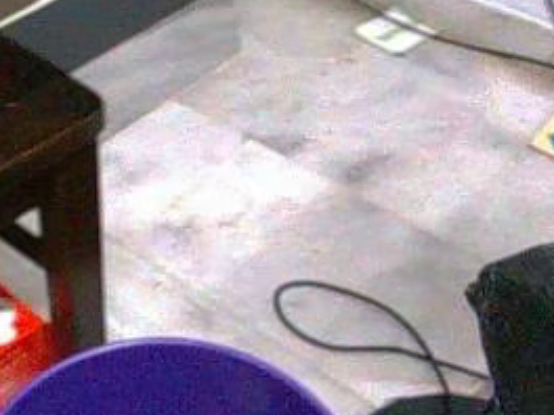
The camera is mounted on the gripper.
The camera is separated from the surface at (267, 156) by 128 centimeters.
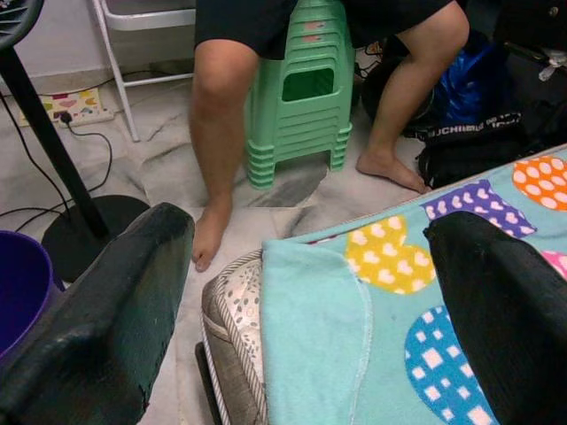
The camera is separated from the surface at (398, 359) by 38 centimeters.
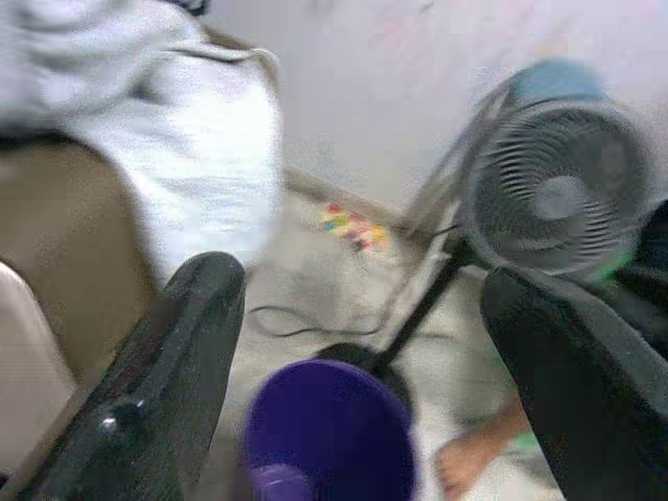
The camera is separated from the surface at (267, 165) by 29 centimeters.
